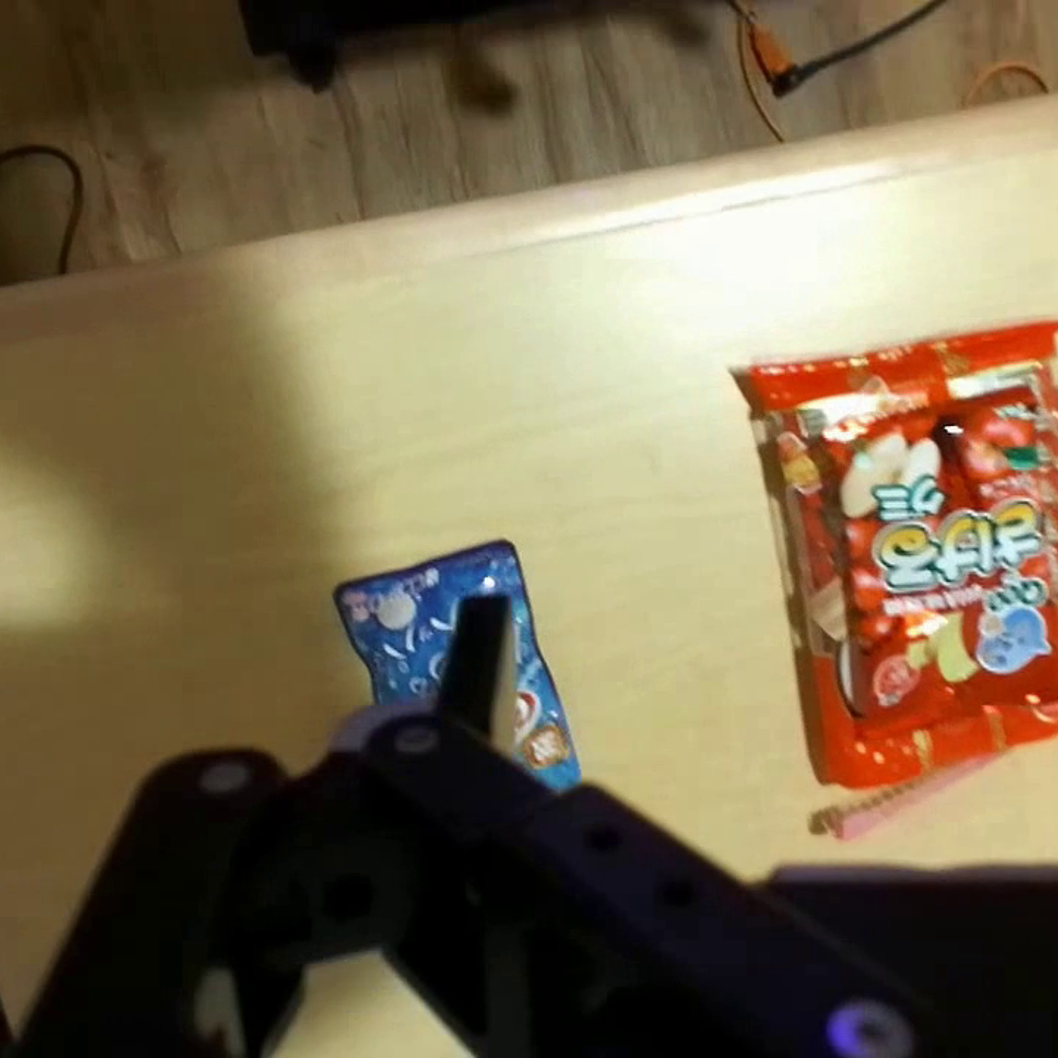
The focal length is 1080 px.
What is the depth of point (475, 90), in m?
1.214
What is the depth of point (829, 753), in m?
0.510
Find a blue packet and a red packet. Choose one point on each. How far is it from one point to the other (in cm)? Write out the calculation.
Blue packet: at (393, 604), depth ≈ 48.4 cm
Red packet: at (916, 438), depth ≈ 47.9 cm
Difference across the image ≈ 24.5 cm
Depth difference = 48.4 − 47.9 = 0.5 cm
Straight-line distance = √(difference across the image² + depth difference²) = √(24.5² + 0.5²) = 24.5 cm
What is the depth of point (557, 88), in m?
1.224
